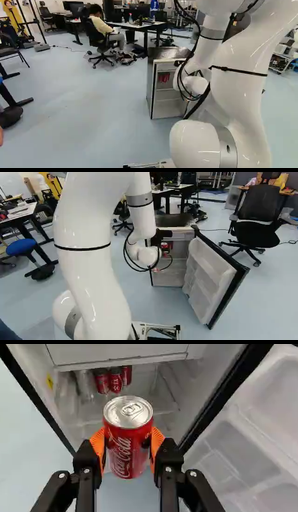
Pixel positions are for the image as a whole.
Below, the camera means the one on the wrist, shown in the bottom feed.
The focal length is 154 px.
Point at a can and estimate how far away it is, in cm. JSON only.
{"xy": [126, 454], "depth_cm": 14.3}
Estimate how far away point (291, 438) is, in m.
0.261
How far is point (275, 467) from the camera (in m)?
0.273
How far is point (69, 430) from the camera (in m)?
0.458
